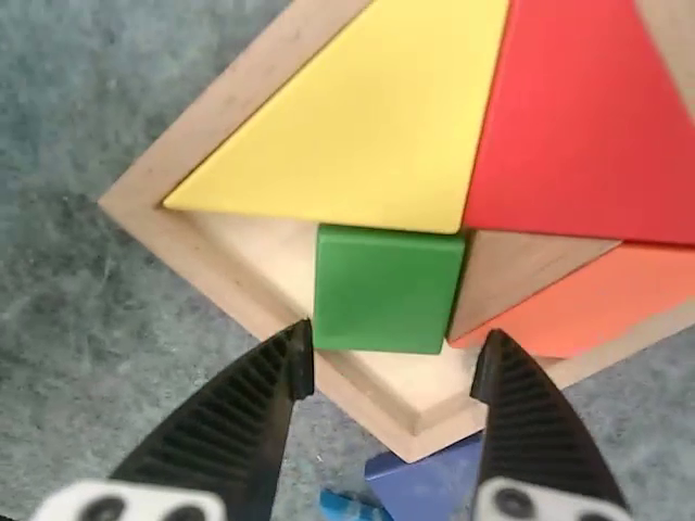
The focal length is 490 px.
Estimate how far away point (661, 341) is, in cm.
14.0
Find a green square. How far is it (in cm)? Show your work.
Pixel: (386, 288)
Endpoints: (315, 287), (457, 294)
Size in the image = √((457 − 315)² + (294 − 287)²) = 142 px
True size ≈ 3.5 cm
Distance from the camera = focal length × true size / size in the image = 490 × 3.5 / 142 = 12.1 cm
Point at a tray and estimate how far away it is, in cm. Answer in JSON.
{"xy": [216, 275], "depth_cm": 12.3}
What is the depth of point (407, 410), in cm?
15.4
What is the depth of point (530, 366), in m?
0.106
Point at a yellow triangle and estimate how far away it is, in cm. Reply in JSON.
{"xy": [358, 119], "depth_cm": 10.3}
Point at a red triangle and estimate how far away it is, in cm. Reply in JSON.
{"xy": [585, 119], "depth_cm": 10.0}
